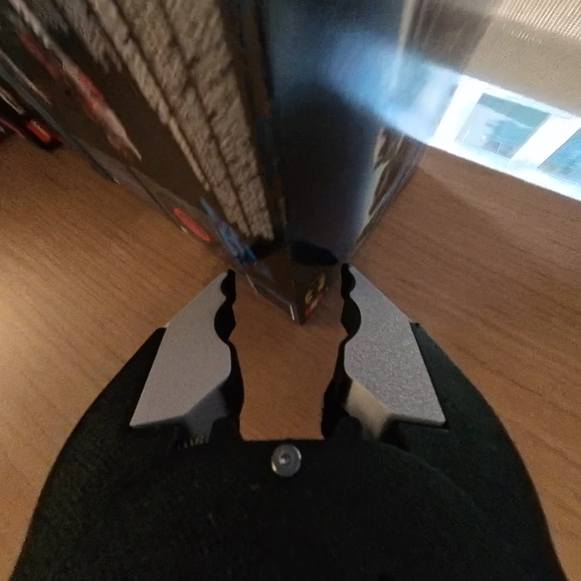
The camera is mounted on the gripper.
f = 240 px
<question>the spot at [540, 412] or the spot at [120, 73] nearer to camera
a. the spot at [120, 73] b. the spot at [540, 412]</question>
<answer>a</answer>
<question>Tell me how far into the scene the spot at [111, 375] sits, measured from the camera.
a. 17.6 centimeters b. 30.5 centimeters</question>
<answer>a</answer>
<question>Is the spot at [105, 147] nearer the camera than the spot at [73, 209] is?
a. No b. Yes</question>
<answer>b</answer>
